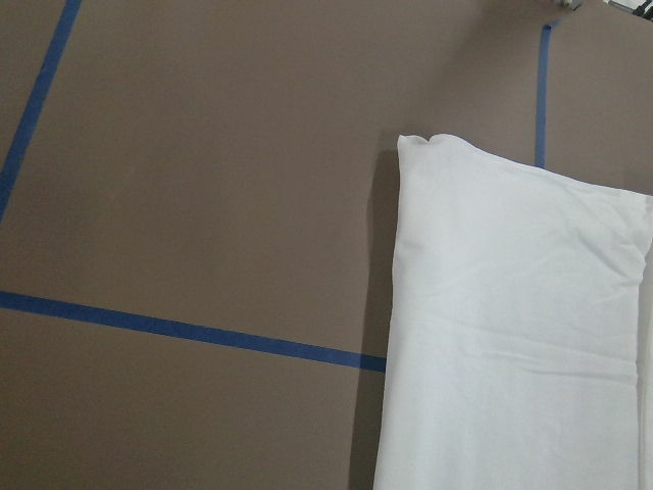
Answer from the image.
Would you say the spot at column 509, row 423 sits under 600 mm away from the camera? Answer yes or no.
Yes
Would you say the spot at column 613, row 16 sits under 230 mm away from the camera? Answer yes or no.
No
Would you say the spot at column 391, row 52 sits under 750 mm away from the camera? Answer yes or no.
Yes
Would you say the spot at column 574, row 63 sits under 270 mm away from the camera? Answer yes or no.
No
Would you say the spot at column 328, row 355 sits under 150 mm away from the camera? Answer yes or no.
No
Would you say the spot at column 520, row 405 sits under 800 mm away from the camera? Answer yes or no.
Yes
How much is the distance from the spot at column 574, row 63 to the spot at column 328, row 355 (millimetres)? A rough figure will do. Leave out the unit.
370
What's the length of the vector from the spot at column 613, row 16 to the spot at column 509, row 423 (millimetres)? A rough figure will do. Leave out the unit.
424
